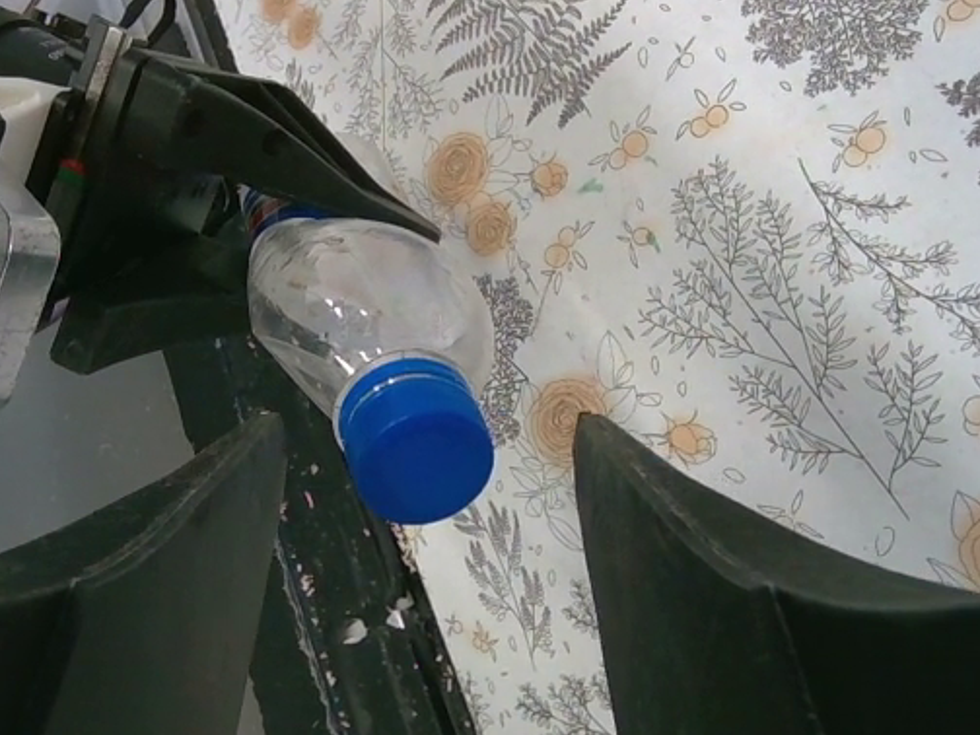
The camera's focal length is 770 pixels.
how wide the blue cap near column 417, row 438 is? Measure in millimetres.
28 mm
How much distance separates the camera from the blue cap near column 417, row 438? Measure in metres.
0.150 m
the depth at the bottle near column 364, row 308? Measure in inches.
7.2 in
